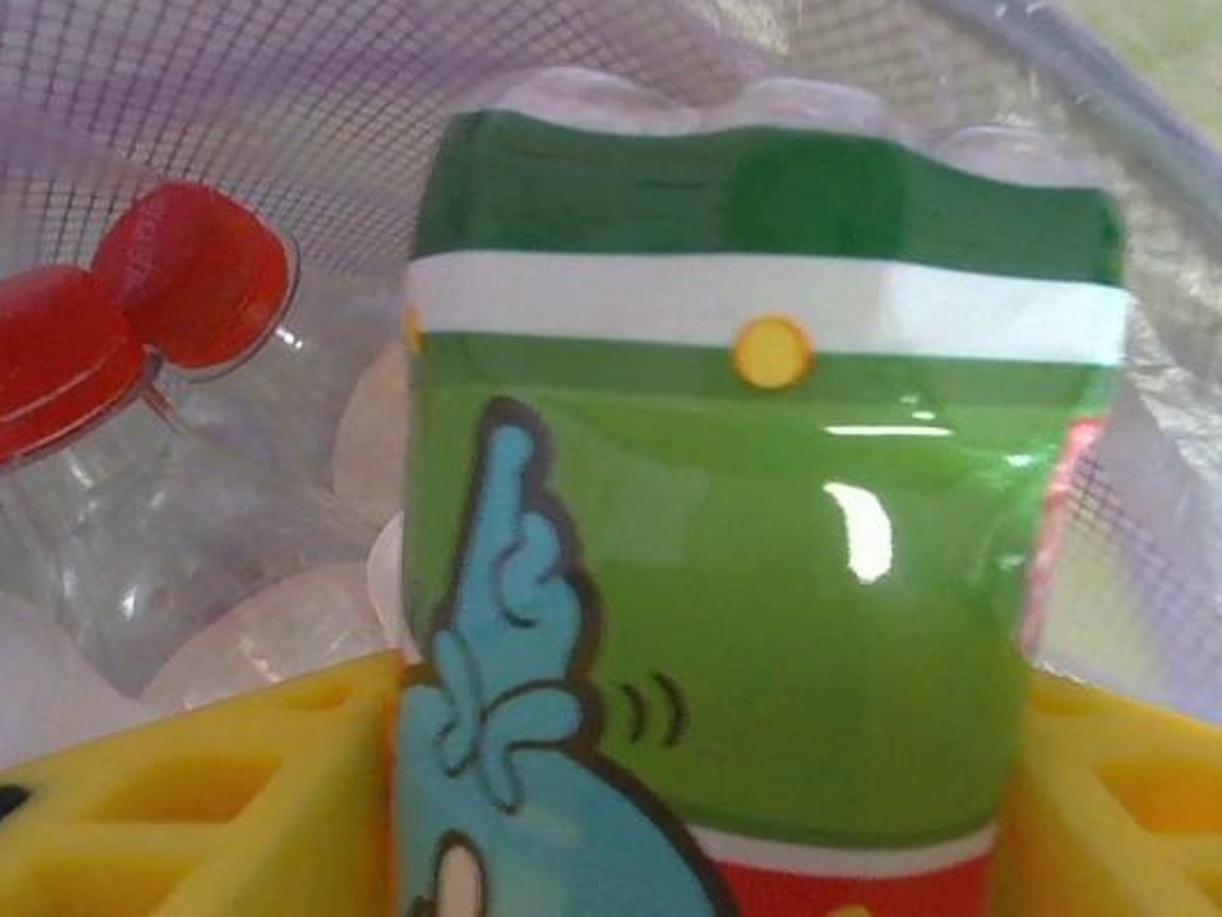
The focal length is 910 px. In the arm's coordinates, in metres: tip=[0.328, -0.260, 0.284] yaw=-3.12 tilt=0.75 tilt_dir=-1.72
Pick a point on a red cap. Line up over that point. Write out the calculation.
Red cap: pixel (38, 352)
Going straight down, the gripper lands at: (682, 645)
Offset right in the picture ≈ -0.086 m
Offset up in the picture ≈ 0.036 m
Picture right, in the arm's axes = (cos(yaw), sin(yaw)) = (cos(-3.12), sin(-3.12)) = (-1.000, -0.022)
Picture up, in the arm's axes = (-sin(yaw), cos(yaw)) = (0.022, -1.000)
Move = offset right × picture right + offset up × picture up = -0.086 × (-1.000, -0.022) + 0.036 × (0.022, -1.000) = (0.087, -0.034) m
New position = tip + move = (0.328, -0.260) + (0.087, -0.034) = (0.415, -0.294) m
Distance to move = √(0.087² + (-0.034)²) = 0.093 m
Lined up before the move (within 0.02 m)? 0.093 ≥ 0.02, so no
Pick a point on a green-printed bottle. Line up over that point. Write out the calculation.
Green-printed bottle: pixel (761, 373)
Going straight down, the gripper lands at: (682, 645)
Offset right in the picture ≈ -0.002 m
Offset up in the picture ≈ 0.020 m
Picture right, in the arm's axes = (cos(yaw), sin(yaw)) = (cos(-3.12), sin(-3.12)) = (-1.000, -0.022)
Picture up, in the arm's axes = (-sin(yaw), cos(yaw)) = (0.022, -1.000)
Move = offset right × picture right + offset up × picture up = -0.002 × (-1.000, -0.022) + 0.020 × (0.022, -1.000) = (0.002, -0.020) m
New position = tip + move = (0.328, -0.260) + (0.002, -0.020) = (0.330, -0.280) m
Distance to move = √(0.002² + (-0.020)²) = 0.02010 m
Lined up before the move (within 0.02 m)? 0.02010 ≥ 0.02, so no
